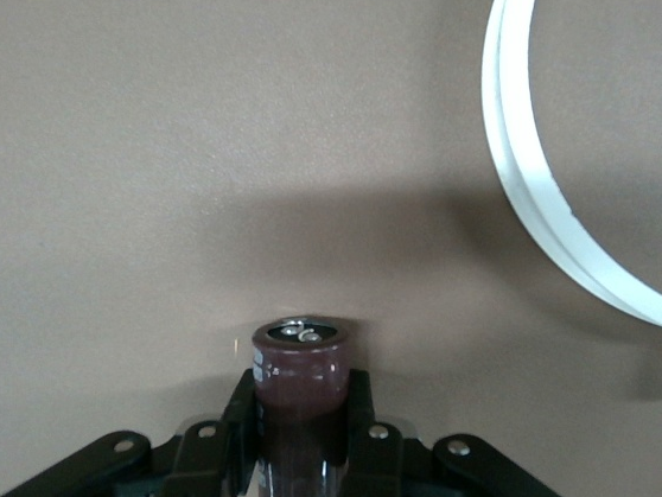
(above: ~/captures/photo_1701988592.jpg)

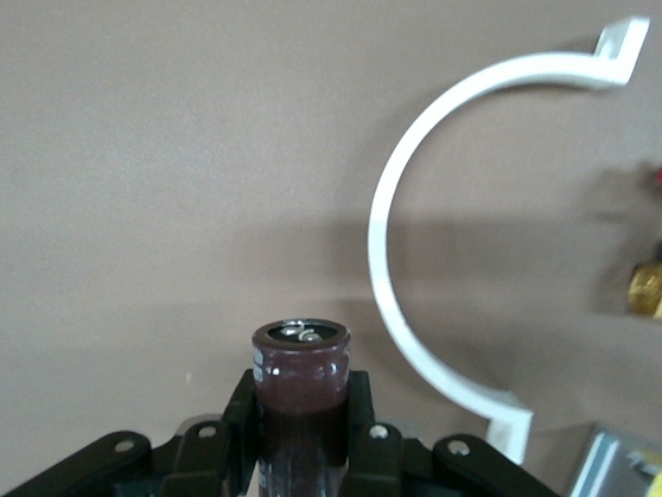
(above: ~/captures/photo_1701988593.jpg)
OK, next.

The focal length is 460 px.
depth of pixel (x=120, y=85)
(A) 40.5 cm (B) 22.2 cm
B
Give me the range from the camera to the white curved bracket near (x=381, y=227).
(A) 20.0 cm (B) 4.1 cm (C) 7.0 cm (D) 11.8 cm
A
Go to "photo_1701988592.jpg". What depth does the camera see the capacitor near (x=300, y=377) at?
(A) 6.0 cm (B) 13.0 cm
B
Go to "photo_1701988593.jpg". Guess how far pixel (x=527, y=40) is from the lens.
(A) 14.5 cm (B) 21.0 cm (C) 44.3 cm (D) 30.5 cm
B
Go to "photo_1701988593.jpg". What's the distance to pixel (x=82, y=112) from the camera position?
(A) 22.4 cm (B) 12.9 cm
A
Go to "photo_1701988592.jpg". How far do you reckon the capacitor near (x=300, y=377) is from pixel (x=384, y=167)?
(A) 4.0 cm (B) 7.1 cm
B
